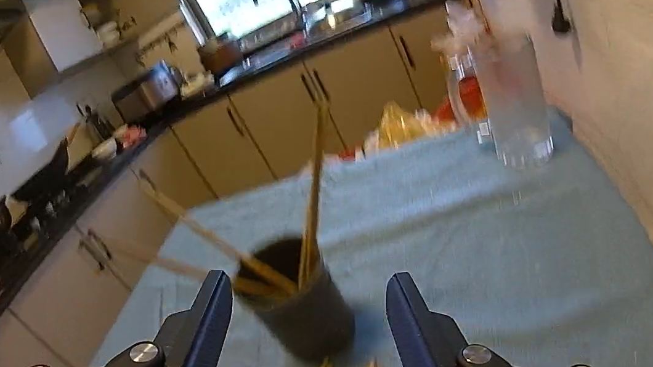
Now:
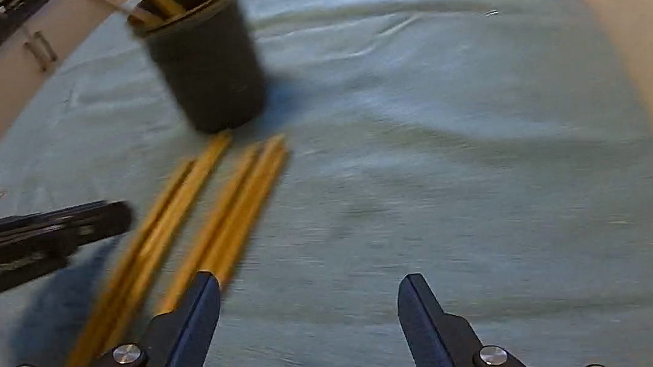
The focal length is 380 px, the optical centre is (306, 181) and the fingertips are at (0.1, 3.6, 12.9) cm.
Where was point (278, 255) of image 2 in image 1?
out of view
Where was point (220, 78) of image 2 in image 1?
[323, 325]
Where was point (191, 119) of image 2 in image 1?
[296, 353]
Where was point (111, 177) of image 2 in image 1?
out of view
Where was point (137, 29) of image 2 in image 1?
[249, 302]
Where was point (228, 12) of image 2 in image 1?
[326, 277]
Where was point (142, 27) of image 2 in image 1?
[253, 300]
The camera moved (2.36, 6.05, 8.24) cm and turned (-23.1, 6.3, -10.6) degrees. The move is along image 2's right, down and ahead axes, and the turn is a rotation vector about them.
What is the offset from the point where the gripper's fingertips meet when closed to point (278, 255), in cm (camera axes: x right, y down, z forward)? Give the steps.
Same point in image 1: out of view, so can't triangulate
Depth ~ 20.0 cm
Right of the camera = (x - centre x) * depth / focal length = (278 - 306) * 20.0 / 380 = -1.5 cm
Down from the camera = (y - centre y) * depth / focal length = (255 - 181) * 20.0 / 380 = 3.9 cm
From the fingertips = (right, down, depth) - fingertips = (-1.5, 3.9, 20.0) - (0.1, 3.6, 12.9) = (-1.6, 0.3, 7.1) cm
Between the fingers? no
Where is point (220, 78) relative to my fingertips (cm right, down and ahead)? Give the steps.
Same point in image 1: (323, 325)
Lens distortion: too large to triangulate
Depth ~ 24.3 cm
Right of the camera ~ -5.7 cm
Down from the camera ~ -6.9 cm
From the fingertips = (right, down, depth) - fingertips = (-5.7, -6.9, 24.3) - (0.1, 3.6, 12.9) = (-5.8, -10.5, 11.4) cm
Between the fingers? no
